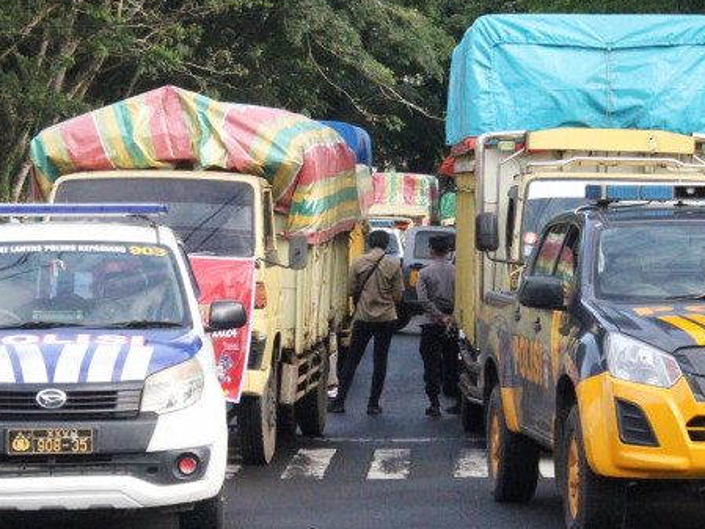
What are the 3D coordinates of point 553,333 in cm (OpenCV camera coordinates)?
(118, 41, 1062)

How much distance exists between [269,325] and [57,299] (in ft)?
12.6

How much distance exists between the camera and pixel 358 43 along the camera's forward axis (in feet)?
119

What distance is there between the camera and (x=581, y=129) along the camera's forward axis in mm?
15609

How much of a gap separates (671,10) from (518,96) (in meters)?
7.62

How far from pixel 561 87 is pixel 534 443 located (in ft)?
17.9

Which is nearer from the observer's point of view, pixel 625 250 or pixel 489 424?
pixel 625 250

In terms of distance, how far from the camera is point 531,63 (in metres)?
16.4

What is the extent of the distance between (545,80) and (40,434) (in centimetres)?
829

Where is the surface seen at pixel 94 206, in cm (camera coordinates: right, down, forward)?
(-154, -35, 1093)

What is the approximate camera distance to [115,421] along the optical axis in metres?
9.25

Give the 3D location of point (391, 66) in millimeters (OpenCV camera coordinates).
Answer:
(853, -4303, 39426)

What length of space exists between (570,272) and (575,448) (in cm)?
133

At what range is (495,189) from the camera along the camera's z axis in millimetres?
15749

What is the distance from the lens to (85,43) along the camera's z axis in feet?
110

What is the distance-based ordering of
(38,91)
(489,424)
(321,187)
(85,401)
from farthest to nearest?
(38,91) > (321,187) > (489,424) > (85,401)

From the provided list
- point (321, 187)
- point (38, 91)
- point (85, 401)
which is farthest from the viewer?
point (38, 91)

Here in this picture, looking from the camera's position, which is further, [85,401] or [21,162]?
[21,162]

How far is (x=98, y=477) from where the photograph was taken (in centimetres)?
915

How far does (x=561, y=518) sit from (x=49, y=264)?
11.6 feet

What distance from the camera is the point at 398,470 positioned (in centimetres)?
1432

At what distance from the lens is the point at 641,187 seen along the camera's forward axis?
10.9 m
